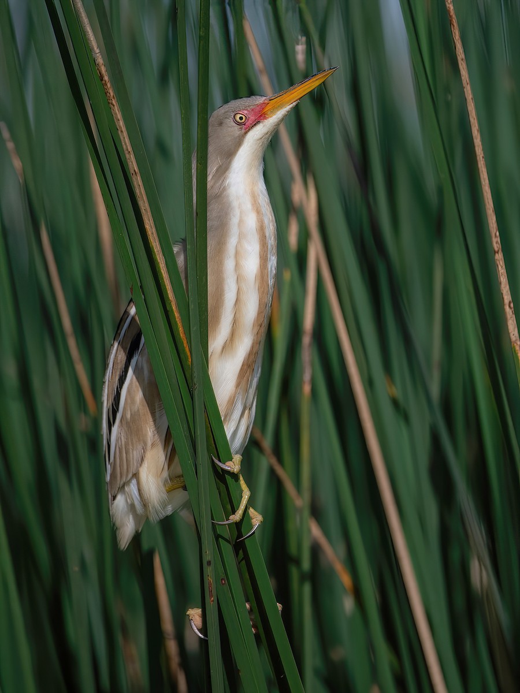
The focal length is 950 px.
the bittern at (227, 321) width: 74 mm
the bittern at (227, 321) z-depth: 503 mm
